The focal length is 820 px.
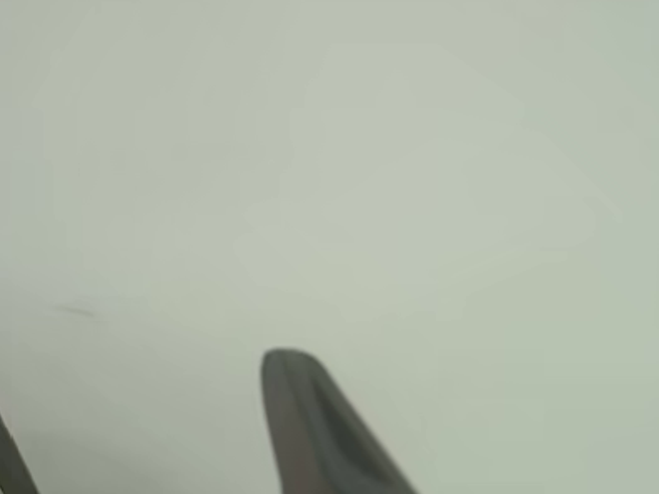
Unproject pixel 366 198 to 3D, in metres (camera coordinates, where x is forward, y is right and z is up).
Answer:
(0.749, 0.029, 0.042)

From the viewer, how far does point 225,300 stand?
2.623 feet

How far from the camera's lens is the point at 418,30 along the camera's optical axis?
675 millimetres

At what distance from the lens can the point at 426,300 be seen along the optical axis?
0.804 meters

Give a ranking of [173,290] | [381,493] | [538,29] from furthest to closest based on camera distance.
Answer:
1. [173,290]
2. [538,29]
3. [381,493]

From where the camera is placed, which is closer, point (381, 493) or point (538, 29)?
point (381, 493)

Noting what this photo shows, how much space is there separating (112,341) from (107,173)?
195mm

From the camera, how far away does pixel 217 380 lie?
850 millimetres

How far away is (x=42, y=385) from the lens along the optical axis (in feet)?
2.793

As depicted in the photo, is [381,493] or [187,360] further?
[187,360]

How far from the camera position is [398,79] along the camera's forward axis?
27.35 inches

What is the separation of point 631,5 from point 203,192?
1.178 ft

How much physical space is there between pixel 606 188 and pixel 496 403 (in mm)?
242

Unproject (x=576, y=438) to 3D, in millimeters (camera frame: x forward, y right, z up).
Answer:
(888, 236, -191)

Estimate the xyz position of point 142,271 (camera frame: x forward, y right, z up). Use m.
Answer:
(0.780, -0.180, -0.025)

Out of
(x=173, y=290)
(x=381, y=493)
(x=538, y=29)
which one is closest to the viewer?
(x=381, y=493)

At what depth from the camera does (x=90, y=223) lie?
2.464 feet

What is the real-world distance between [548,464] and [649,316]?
7.66 inches

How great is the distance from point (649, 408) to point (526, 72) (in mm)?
369

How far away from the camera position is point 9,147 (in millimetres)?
707

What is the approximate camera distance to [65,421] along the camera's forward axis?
880 mm

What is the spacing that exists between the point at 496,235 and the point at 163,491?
0.474 metres

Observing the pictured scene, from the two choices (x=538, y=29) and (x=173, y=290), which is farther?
(x=173, y=290)
